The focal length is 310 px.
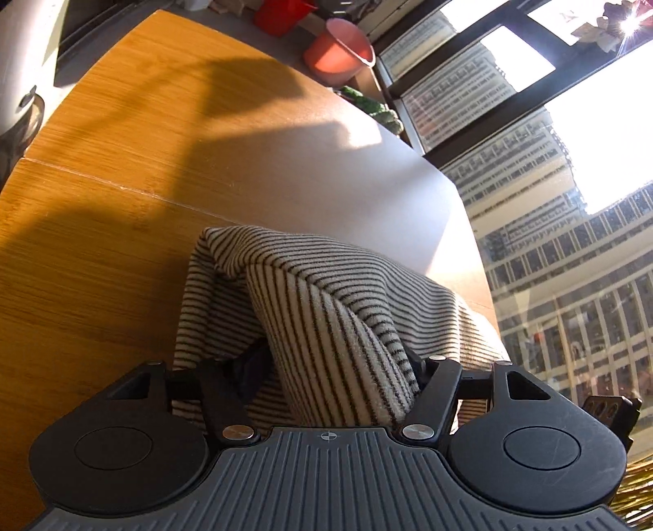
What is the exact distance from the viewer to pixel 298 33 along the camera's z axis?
164.9 cm

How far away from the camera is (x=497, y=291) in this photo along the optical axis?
105.0 cm

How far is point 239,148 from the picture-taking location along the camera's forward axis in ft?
0.675

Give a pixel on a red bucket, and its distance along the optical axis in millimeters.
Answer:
[280,12], 1334 millimeters

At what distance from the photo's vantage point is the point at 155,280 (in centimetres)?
13.6

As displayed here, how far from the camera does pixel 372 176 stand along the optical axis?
0.316 m

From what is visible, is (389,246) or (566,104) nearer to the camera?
(389,246)

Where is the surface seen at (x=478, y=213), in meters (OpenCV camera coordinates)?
(0.611, -0.248, 1.143)

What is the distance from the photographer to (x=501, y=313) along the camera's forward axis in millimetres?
1023

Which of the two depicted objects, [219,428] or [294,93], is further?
[294,93]

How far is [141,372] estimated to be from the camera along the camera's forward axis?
81 mm

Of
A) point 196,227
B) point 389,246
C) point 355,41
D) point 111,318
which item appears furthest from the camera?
point 355,41

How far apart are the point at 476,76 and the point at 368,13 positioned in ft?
3.419

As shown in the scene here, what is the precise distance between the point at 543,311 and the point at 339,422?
1.115m

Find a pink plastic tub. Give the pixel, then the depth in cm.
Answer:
(340, 51), 140.2 cm

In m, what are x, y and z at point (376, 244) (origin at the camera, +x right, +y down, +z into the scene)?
(0.040, -0.025, 0.269)

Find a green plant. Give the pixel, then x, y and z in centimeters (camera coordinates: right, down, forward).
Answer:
[376,108], at (24.0, -86.1, 143.3)

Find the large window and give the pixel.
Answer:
(550, 184)

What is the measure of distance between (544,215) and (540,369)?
56.8 centimetres

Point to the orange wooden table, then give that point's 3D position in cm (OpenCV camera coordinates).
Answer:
(122,213), at (-11.0, -3.2, 13.3)

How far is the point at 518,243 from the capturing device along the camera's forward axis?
1.003 m

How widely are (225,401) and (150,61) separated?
0.817 ft
